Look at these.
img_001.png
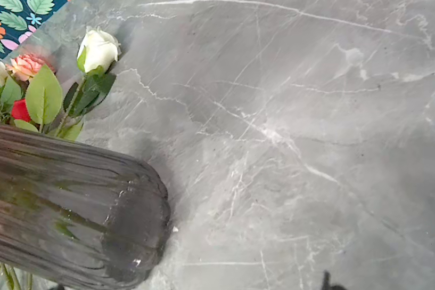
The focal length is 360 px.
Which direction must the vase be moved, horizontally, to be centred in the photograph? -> Right.
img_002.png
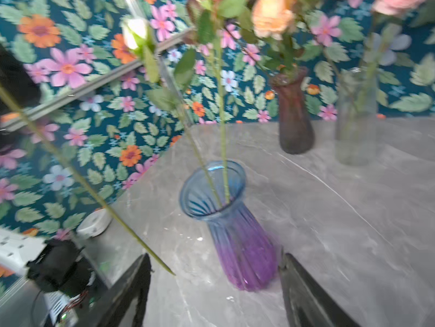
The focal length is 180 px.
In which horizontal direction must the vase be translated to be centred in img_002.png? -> Left.
